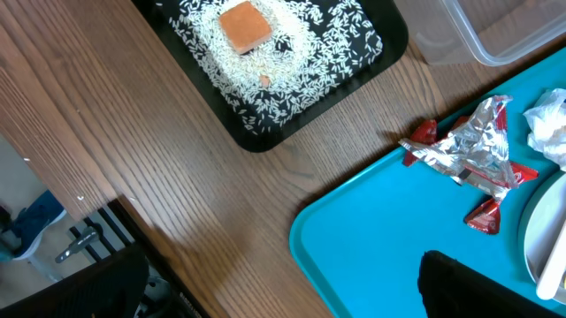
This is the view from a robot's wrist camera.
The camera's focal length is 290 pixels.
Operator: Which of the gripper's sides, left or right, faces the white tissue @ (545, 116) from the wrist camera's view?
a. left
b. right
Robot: b
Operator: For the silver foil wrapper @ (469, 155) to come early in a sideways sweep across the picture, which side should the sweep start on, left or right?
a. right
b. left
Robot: a
